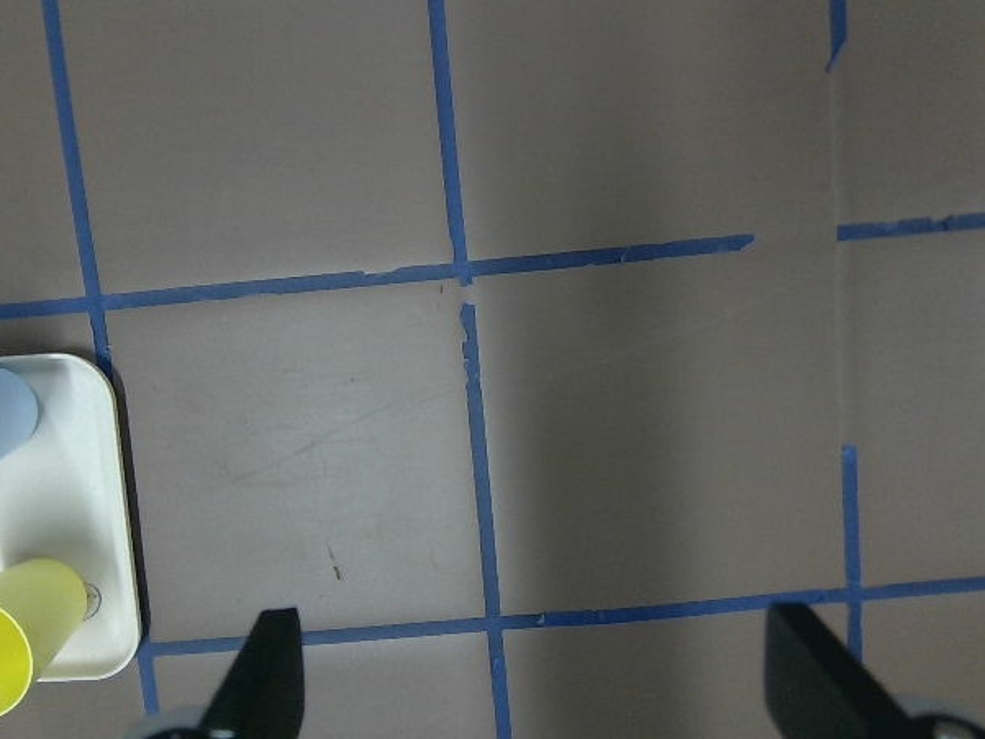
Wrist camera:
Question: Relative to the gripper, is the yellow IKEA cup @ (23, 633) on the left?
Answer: yes

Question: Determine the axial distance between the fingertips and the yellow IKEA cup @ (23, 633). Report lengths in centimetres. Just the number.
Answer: 26

